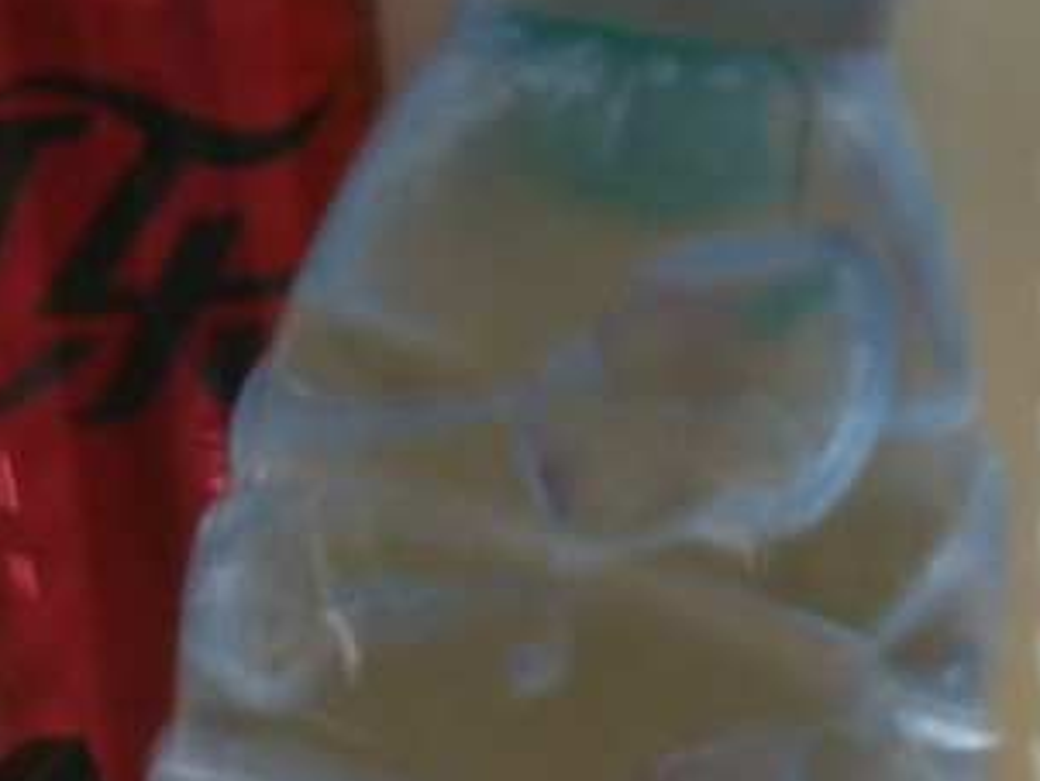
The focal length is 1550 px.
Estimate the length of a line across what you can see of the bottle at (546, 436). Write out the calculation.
Real span: about 10.3 cm
Opposite edges: (235, 436), (979, 436)
Span in the image = 979 - 235 = 744 px
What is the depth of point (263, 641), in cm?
19.5
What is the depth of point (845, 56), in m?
0.216
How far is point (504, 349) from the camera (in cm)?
21.0
